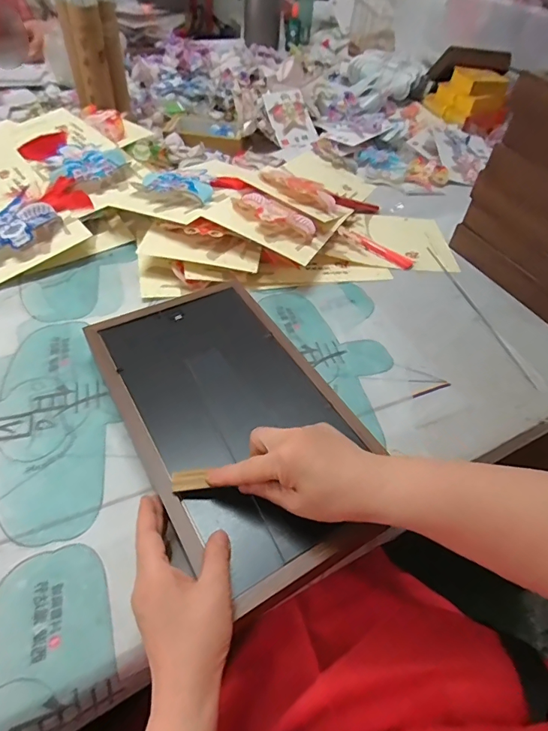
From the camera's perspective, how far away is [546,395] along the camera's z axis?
1.738 ft

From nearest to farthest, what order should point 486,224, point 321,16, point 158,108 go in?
point 486,224 → point 158,108 → point 321,16

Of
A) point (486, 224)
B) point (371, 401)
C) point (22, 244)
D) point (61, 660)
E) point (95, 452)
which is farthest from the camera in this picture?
point (486, 224)

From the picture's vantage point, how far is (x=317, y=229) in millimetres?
675

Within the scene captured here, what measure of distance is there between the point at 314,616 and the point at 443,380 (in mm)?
308

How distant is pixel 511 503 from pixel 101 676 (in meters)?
0.33

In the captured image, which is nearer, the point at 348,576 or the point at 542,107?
the point at 348,576

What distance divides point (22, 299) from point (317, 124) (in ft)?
2.85

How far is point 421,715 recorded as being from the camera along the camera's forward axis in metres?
0.37

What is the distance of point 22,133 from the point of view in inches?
31.75

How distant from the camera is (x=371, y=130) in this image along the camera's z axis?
1025 mm

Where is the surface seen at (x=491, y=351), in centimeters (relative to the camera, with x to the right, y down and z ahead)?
(29.3, -1.9, 57.5)

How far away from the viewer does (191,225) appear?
0.62 m

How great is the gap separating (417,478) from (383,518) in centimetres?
3.9

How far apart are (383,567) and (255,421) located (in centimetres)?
20.8

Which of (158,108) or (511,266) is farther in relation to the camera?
(158,108)

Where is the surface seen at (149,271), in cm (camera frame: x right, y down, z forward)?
(-18.5, -14.0, 63.3)

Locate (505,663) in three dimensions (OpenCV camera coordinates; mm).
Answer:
(209, 269, 384)

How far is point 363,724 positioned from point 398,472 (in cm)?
23.9

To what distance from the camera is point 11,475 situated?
1.350 feet

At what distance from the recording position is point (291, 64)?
1.06 metres

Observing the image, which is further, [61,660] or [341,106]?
[341,106]

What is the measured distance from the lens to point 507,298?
0.66m
